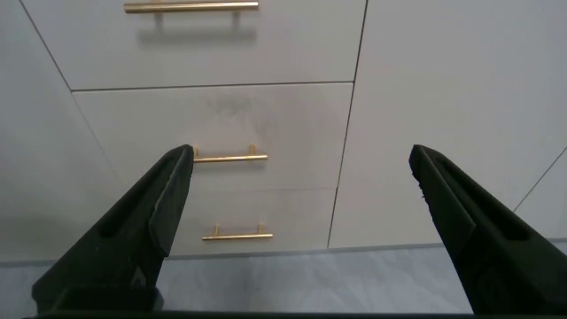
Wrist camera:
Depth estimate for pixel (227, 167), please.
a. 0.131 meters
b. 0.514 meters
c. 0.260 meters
b. 0.514 meters
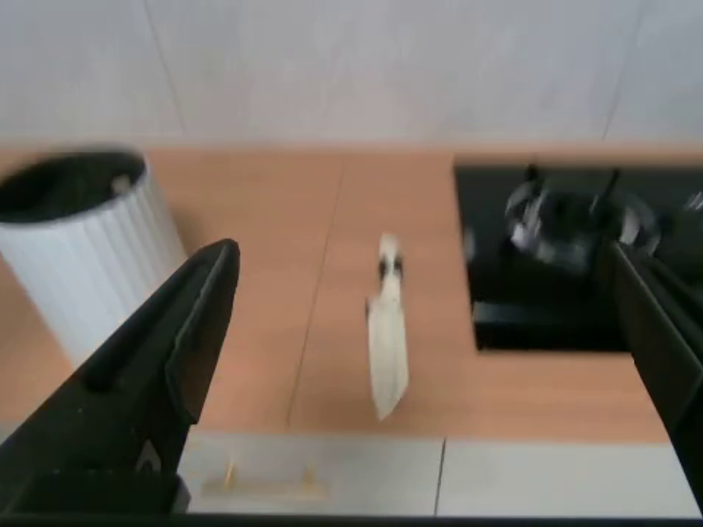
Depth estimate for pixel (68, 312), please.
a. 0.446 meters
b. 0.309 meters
a. 0.446 meters
